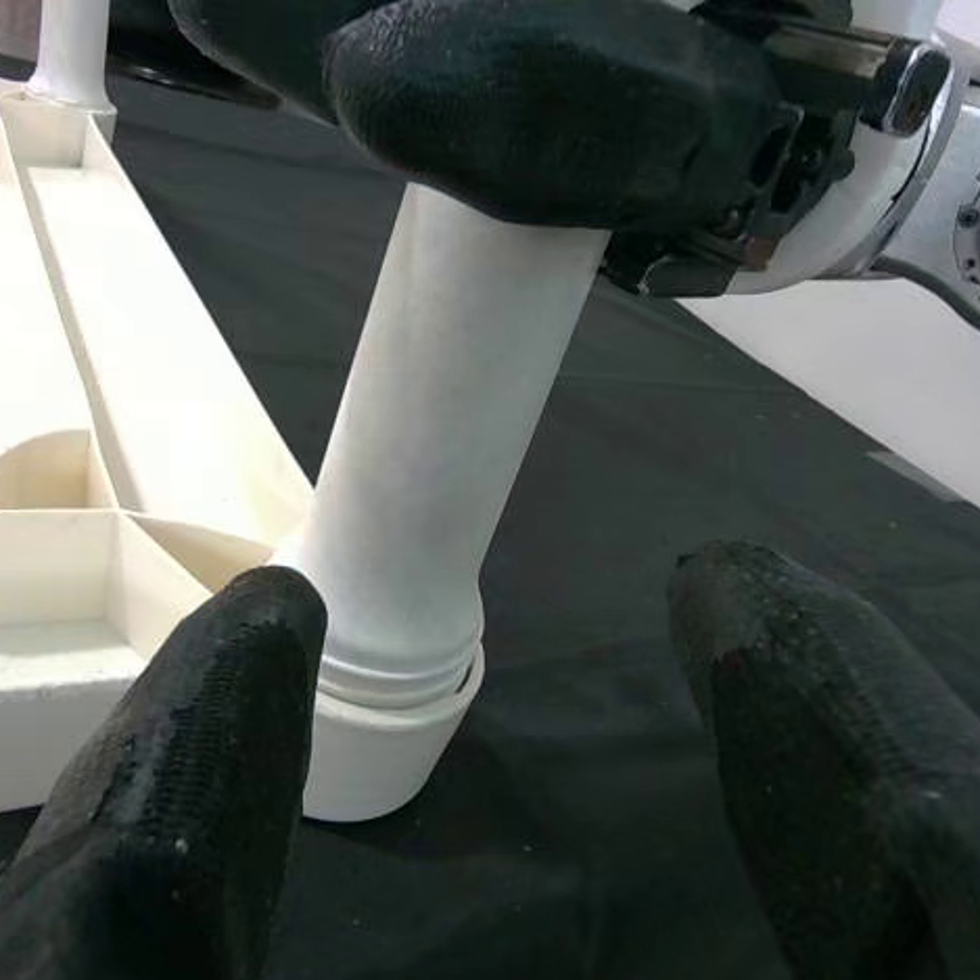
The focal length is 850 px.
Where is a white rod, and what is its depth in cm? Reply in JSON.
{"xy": [72, 40], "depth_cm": 51.6}
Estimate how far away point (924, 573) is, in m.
0.43
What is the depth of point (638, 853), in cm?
21.0
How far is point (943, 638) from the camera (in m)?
0.38
